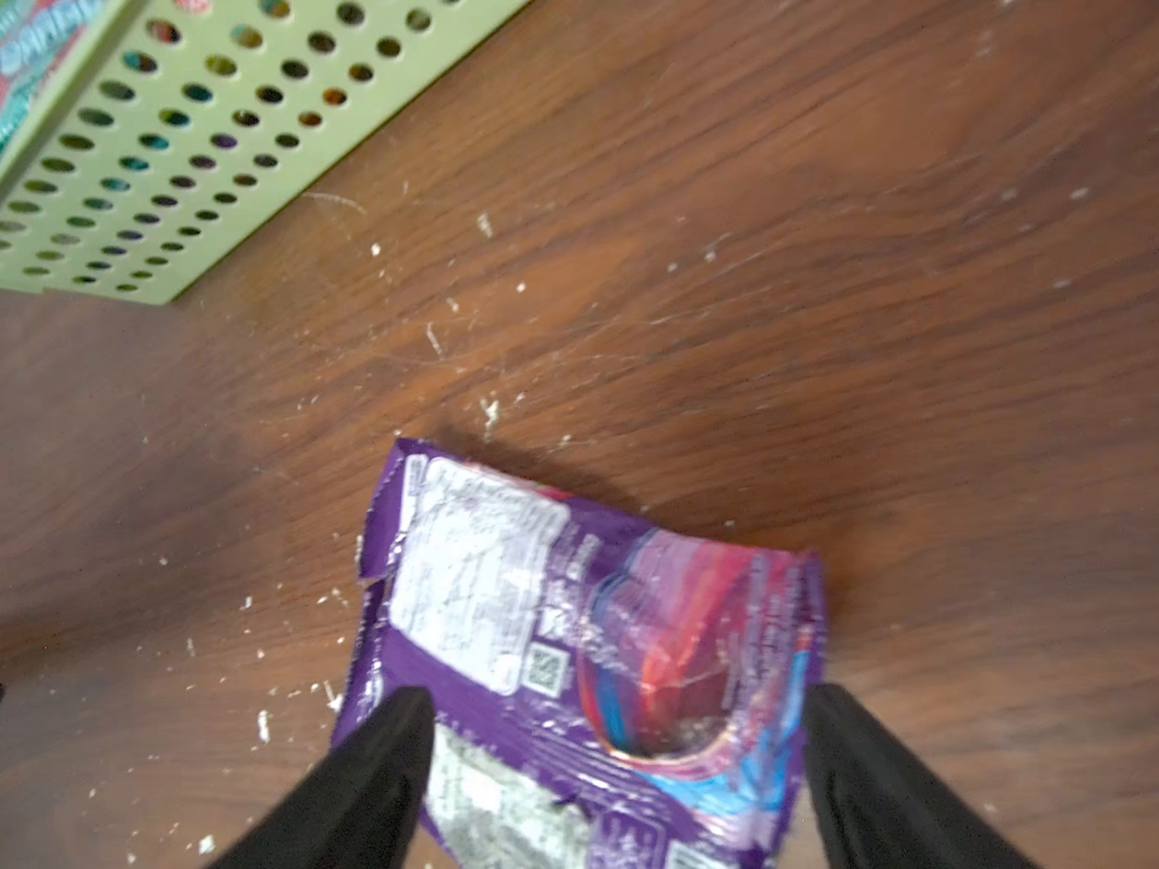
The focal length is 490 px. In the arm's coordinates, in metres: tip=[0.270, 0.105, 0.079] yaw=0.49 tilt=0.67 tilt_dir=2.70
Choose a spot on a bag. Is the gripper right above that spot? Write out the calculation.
Bag: pixel (558, 618)
Where the gripper would land: (656, 645)
Gap right in the picture: about -0.031 m
Gap up in the picture: about 0.003 m
Picture right, in the arm's axes = (cos(yaw), sin(yaw)) = (cos(0.49), sin(0.49)) = (0.882, 0.471)
Picture up, in the arm's axes = (-sin(yaw), cos(yaw)) = (-0.471, 0.882)
Move = gap right * picture right + gap up * picture up = -0.031 * (0.882, 0.471) + 0.003 * (-0.471, 0.882) = (-0.029, -0.012) m
Goal = tip + move = (0.270, 0.105) + (-0.029, -0.012) = (0.241, 0.093) m
Length of the move = sqrt((-0.029)^2 + (-0.012)^2) = 0.031 m
Lined up (within 0.02 m)? 0.031 >= 0.02, so no
